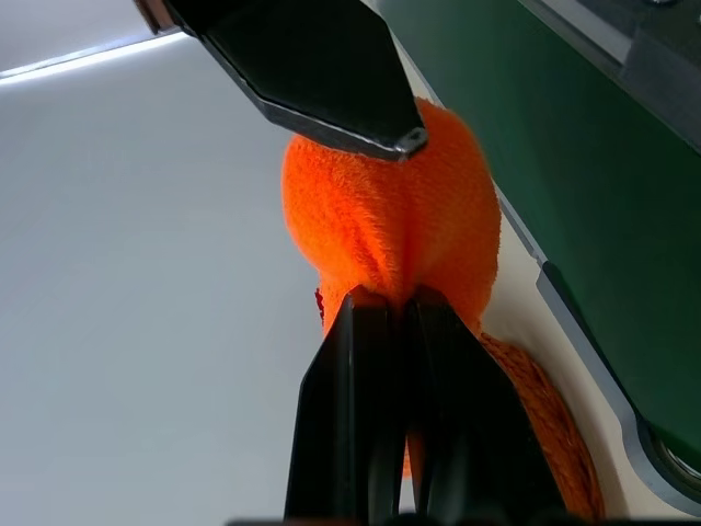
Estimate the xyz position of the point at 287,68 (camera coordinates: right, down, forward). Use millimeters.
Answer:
(-11, -35, 78)

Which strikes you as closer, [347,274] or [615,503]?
[347,274]

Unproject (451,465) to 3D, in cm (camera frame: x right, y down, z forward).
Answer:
(1.4, 2.8, 6.1)

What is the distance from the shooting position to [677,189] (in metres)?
0.11

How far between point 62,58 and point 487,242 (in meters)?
1.17

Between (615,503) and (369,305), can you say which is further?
(615,503)

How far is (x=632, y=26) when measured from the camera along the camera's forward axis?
0.11m

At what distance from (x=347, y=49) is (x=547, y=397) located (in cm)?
32.6

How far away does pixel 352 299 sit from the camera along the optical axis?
83mm

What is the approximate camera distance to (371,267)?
86mm

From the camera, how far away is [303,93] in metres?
0.07

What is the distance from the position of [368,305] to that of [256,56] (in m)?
0.05

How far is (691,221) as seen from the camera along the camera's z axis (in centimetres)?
10.7

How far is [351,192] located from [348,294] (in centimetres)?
2.0

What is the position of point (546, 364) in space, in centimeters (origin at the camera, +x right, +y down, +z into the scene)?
(15.9, 8.1, 34.7)

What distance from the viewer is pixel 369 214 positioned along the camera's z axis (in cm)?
8.5

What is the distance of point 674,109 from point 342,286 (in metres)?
0.09

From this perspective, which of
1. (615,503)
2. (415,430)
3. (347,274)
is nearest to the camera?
(415,430)

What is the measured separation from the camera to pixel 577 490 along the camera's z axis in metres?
0.30

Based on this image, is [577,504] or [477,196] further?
[577,504]

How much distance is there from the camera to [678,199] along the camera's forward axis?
10.9cm

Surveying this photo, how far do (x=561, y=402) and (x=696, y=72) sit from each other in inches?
11.36

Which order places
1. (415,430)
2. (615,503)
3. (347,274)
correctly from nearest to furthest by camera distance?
(415,430), (347,274), (615,503)
